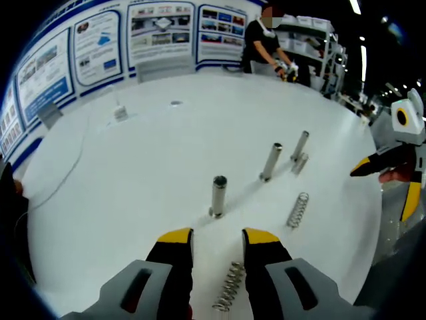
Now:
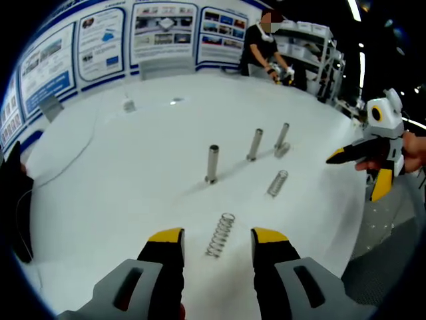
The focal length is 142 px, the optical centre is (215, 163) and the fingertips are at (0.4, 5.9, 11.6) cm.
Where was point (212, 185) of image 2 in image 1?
[217, 219]
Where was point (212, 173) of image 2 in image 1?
[218, 208]
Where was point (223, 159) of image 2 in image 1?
[231, 184]
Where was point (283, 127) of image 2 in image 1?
[302, 136]
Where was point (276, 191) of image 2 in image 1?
[297, 221]
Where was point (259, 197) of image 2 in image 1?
[278, 228]
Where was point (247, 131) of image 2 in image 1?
[257, 141]
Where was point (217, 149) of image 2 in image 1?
[223, 184]
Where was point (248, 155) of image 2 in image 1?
[262, 173]
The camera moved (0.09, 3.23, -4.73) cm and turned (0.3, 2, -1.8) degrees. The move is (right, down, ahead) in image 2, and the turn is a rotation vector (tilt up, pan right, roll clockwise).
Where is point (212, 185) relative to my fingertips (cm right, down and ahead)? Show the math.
Same point in image 1: (217, 219)
Lens distortion: too large to triangulate
Estimated depth ≈ 19.3 cm
Right of the camera = (x - centre x) · depth / focal length = (212 - 215) · 19.3 / 142 = -0.4 cm
Down from the camera = (y - centre y) · depth / focal length = (185 - 163) · 19.3 / 142 = 3.0 cm
From the fingertips = (right, down, depth) - fingertips = (-0.4, 3.0, 19.3) - (0.4, 5.9, 11.6) = (-0.8, -2.9, 7.7) cm
Is that point where the fingertips would close? no
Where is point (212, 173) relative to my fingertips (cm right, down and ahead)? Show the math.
Same point in image 1: (218, 208)
Lens distortion: small
Corrected for the turn = (218, 208) rotated by (-0.3, -2, 1.8) degrees = (212, 209)
Disparity in y = 209 - 173 = 36 px
Pixels from centre = 209 - 163 = 46 px
Depth = (focal length · move down - pixels from centre · move ahead) / disparity = (142 · 3.23 - 46 · (-4.73)) / 36 = (458.66 - (-217.58)) / 36 = 676.24 / 36 = 18.8 cm
Right of the camera = (x - centre x) · depth / focal length = (212 - 215) · 18.8 / 142 = -0.4 cm
Down from the camera = (y - centre y) · depth / focal length = (173 - 163) · 18.8 / 142 = 1.3 cm
From the fingertips = (right, down, depth) - fingertips = (-0.4, 1.3, 18.8) - (0.4, 5.9, 11.6) = (-0.8, -4.6, 7.2) cm
Is that point where the fingertips would close? no
